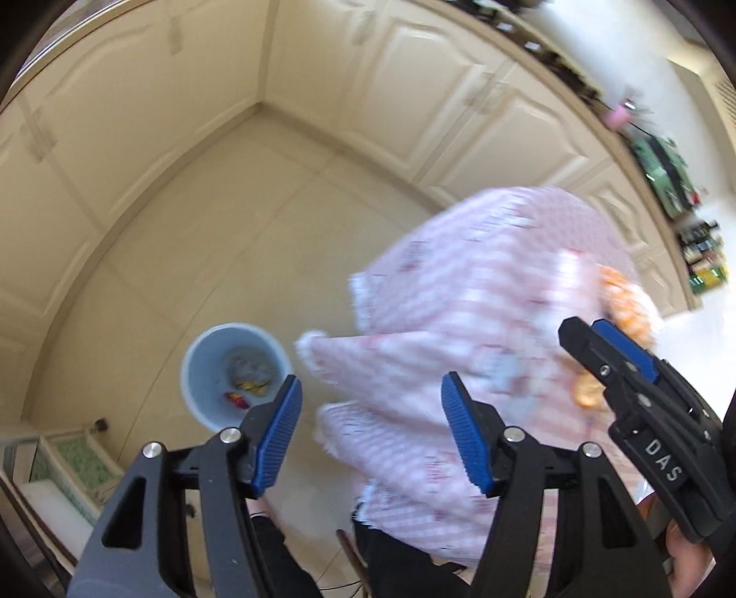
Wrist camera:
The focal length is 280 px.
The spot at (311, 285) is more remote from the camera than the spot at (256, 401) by 7 inches.
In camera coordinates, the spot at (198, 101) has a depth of 25 inches.
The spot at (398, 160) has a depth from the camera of 39 inches.
